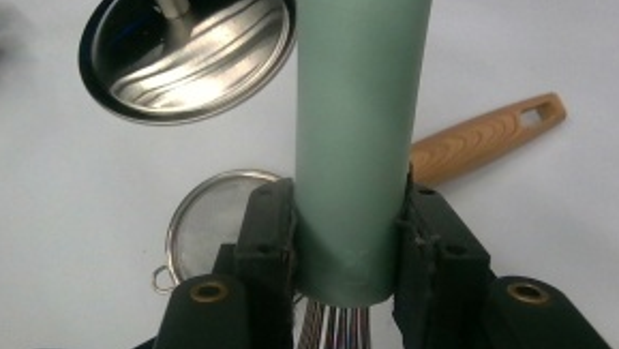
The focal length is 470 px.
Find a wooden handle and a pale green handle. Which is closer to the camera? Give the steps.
Wooden handle: pixel (487, 135), depth ≈ 22.3 cm
Pale green handle: pixel (360, 103), depth ≈ 8.0 cm
Comparison: 8.0 < 22.3
Closer to the camera: pale green handle
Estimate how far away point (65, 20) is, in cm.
32.5
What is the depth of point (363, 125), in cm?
8.1
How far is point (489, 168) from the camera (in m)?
0.235
